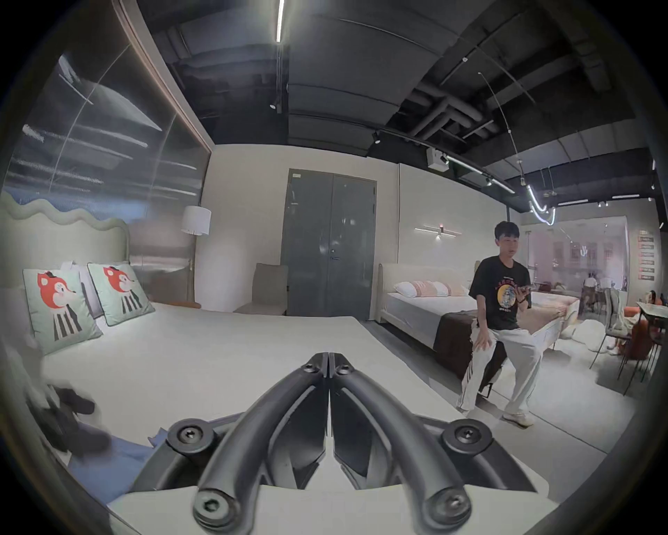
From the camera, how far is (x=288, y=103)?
181.5 cm

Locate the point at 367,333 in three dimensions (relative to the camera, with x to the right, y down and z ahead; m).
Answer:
(0.190, 0.371, 1.086)

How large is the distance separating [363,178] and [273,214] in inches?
61.73

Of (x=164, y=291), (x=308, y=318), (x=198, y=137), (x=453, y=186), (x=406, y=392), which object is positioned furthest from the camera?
(x=453, y=186)

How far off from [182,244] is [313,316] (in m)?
2.183

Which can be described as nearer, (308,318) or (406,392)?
(406,392)

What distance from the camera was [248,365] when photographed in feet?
2.035

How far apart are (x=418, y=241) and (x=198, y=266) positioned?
3.639 metres

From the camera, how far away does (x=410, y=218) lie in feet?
10.537

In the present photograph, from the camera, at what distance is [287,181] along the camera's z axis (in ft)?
9.184

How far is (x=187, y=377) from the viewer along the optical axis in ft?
1.486

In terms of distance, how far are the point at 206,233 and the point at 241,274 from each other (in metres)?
0.883

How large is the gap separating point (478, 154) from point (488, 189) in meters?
1.319

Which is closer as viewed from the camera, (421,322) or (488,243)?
(421,322)

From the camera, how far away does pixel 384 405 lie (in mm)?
62

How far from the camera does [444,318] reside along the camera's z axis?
159.5 cm

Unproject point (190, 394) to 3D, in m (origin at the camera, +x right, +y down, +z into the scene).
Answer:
(-0.405, 0.355, 0.388)

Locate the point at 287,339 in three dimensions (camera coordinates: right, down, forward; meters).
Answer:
(-0.230, 0.347, 0.917)

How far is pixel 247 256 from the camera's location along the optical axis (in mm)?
2726

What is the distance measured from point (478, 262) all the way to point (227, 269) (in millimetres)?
4771

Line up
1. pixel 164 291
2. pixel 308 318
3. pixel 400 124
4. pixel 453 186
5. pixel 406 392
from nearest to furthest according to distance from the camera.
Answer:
pixel 406 392 < pixel 308 318 < pixel 164 291 < pixel 400 124 < pixel 453 186

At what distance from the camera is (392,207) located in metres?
3.158

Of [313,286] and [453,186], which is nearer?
[313,286]
